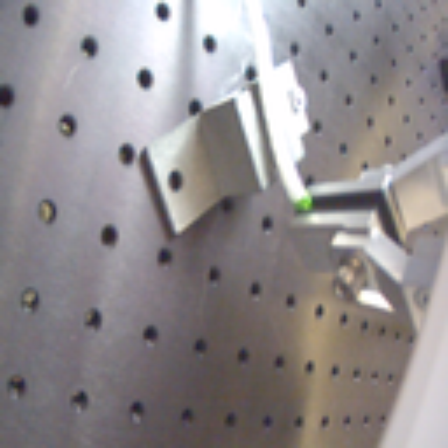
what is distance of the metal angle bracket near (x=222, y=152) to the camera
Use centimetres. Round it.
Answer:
approximately 15 cm
